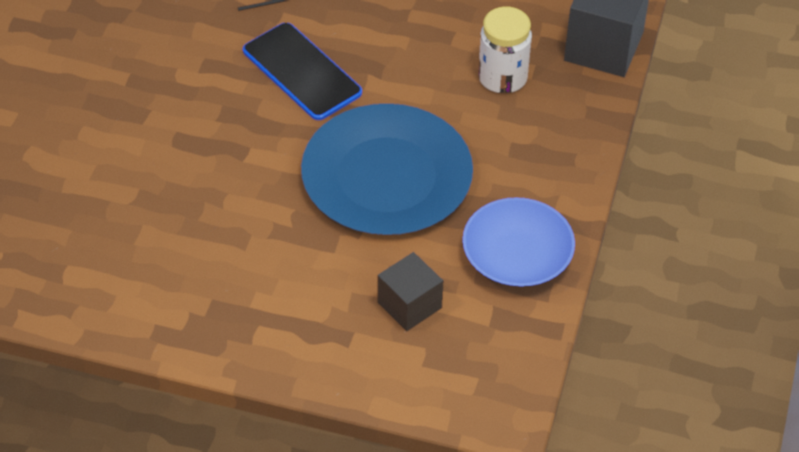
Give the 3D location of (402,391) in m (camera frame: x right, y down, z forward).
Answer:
(0.004, 0.178, 2.116)

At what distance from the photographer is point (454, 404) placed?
82.92 inches

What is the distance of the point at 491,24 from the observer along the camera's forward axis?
2.327m

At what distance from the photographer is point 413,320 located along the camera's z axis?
2.158 m

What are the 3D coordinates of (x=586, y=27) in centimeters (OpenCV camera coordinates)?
(22.5, -23.9, 236.7)

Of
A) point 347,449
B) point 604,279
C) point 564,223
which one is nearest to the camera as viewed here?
point 564,223

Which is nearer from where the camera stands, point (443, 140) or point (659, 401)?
point (443, 140)

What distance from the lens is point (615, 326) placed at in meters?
3.172

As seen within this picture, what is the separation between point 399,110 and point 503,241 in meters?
0.224

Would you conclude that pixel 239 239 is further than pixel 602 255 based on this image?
No

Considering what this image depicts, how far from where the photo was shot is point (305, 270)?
2216 mm

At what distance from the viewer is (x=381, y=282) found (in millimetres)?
2151

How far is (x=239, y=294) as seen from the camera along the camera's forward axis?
86.36 inches

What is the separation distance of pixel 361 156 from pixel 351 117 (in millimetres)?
55

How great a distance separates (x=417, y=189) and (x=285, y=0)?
1.151ft

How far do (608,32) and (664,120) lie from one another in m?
1.115

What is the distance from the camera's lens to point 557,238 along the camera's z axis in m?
2.234
